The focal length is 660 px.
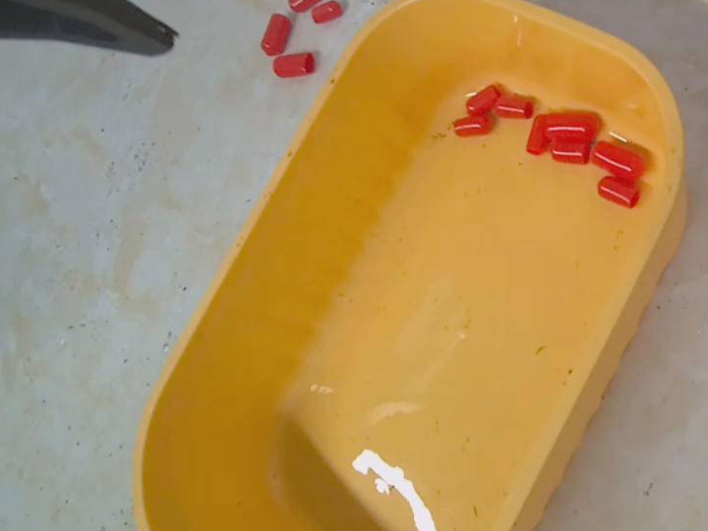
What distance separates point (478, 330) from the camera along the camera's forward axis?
300 millimetres

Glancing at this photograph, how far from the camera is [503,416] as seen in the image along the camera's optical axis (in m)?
0.28

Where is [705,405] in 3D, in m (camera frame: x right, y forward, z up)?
(0.133, 0.232, -0.053)

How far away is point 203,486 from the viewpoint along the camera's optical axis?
12.93 inches

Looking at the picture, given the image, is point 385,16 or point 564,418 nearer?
point 564,418

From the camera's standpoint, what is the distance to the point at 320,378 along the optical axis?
34.9 centimetres

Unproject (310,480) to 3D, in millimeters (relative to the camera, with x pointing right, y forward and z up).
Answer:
(-15, 342, -93)

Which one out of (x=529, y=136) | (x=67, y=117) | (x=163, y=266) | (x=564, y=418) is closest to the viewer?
(x=564, y=418)

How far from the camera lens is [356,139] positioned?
12.28 inches

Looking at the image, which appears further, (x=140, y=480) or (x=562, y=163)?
(x=140, y=480)

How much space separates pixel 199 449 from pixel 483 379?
0.415ft

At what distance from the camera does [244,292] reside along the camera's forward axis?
317 millimetres

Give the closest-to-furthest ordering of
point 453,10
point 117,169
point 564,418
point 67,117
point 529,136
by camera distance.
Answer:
point 564,418
point 453,10
point 529,136
point 117,169
point 67,117

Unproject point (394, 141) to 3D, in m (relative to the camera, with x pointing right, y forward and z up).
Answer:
(0.021, 0.325, 0.056)

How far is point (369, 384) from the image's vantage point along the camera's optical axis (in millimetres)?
331

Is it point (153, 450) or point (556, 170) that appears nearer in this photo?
point (556, 170)

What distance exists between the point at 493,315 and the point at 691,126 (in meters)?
0.12

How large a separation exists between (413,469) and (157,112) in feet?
0.95

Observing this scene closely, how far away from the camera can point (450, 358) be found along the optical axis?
307 millimetres

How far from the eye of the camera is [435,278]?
32.0 centimetres

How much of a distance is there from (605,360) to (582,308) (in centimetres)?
5.8

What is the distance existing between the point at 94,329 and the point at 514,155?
285mm
